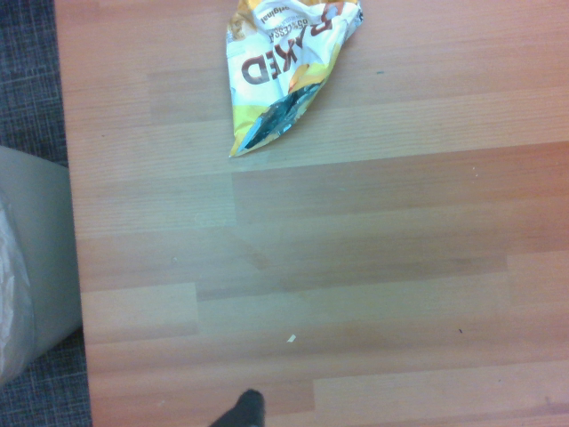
**Question:** Depth of the chip bag at (x=284, y=66) from the viewer?
**Answer:** around 41.5 centimetres

**Question:** How far away from the viewer does pixel (x=342, y=289) sit?
**Answer:** around 44.0 centimetres

**Question:** dist pixel (x=177, y=100) to pixel (x=214, y=162)?
**Answer:** around 5.9 centimetres

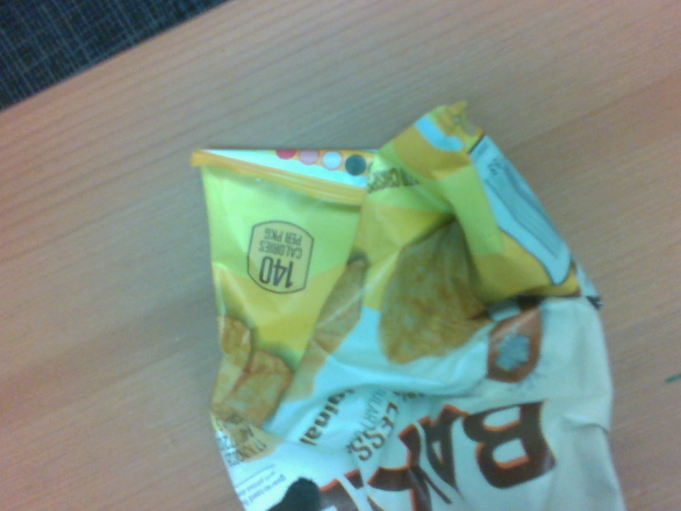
**Question:** Depth of the chip bag at (x=394, y=316) from the viewer?
**Answer:** around 14.7 centimetres

**Question:** How far away from the viewer does pixel (x=394, y=401) sit?
**Answer:** around 15.6 centimetres

**Question:** dist the chip bag at (x=394, y=316) to pixel (x=306, y=235)?
**Answer:** around 3.3 centimetres

